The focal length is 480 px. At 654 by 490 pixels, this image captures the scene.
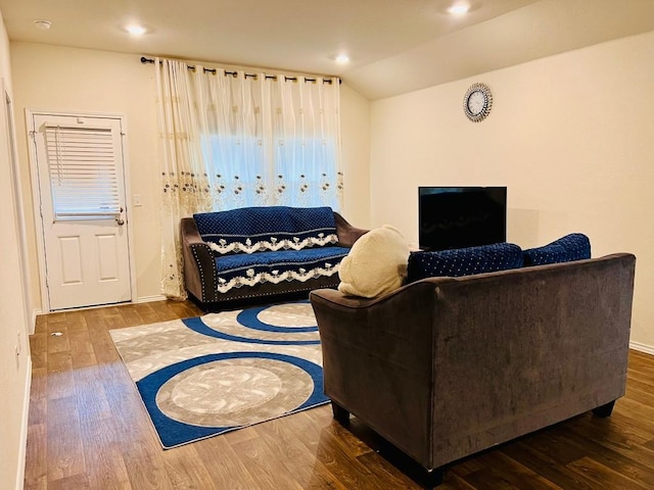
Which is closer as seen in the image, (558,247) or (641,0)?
(558,247)

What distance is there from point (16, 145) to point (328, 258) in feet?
10.3

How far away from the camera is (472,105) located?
194 inches

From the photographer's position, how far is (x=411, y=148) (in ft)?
19.1

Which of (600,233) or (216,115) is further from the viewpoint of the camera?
(216,115)

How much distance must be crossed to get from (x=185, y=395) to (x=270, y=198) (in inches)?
128

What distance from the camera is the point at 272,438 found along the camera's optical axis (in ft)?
7.91

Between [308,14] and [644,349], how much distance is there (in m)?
3.64

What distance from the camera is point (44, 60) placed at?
4.59 metres

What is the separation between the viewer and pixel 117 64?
4.91 metres

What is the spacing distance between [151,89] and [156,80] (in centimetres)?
11

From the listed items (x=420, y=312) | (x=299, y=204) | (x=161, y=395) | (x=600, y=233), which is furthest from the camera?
(x=299, y=204)

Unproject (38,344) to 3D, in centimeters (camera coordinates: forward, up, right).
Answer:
(387, -81, -233)

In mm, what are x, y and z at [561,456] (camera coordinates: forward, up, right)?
(2215, -982, 1086)

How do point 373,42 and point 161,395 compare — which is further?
point 373,42

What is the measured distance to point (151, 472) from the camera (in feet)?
7.06

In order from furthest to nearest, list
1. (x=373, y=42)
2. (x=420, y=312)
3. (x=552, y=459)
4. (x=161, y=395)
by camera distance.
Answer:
(x=373, y=42), (x=161, y=395), (x=552, y=459), (x=420, y=312)

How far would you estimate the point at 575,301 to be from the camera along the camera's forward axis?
7.14 feet

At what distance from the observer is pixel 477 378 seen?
1.96 meters

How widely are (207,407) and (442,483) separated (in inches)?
53.9

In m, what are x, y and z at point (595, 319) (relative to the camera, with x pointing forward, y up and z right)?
(2.27, -0.35, 1.27)

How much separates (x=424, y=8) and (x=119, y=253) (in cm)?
378

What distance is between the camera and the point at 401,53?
5023 mm
